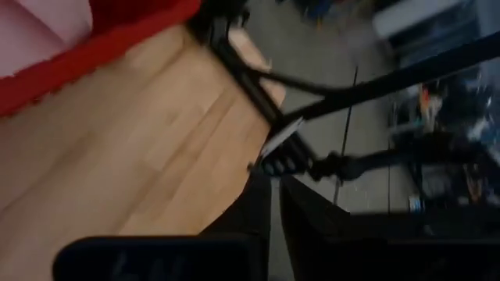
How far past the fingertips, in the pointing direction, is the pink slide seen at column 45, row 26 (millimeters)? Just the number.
290
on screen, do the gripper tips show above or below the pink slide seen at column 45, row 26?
below
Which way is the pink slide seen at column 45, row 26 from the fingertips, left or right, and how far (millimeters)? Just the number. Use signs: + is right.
-302
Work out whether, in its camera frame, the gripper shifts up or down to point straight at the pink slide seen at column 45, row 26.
up
